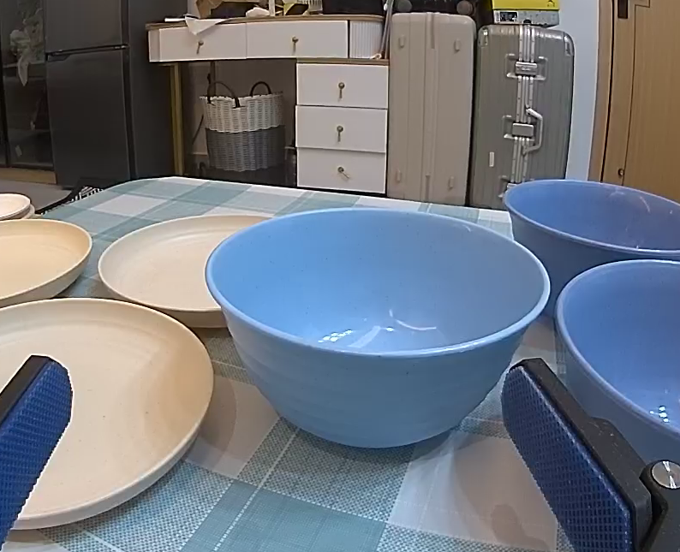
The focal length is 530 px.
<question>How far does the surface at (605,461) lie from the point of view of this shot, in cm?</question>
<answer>7.6</answer>
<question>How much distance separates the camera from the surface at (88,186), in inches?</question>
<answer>97.5</answer>
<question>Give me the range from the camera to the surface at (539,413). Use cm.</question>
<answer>9.6</answer>
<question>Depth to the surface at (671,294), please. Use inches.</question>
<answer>11.1</answer>
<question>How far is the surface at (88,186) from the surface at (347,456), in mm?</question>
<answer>2616</answer>
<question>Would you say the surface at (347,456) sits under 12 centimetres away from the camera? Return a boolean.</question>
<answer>false</answer>
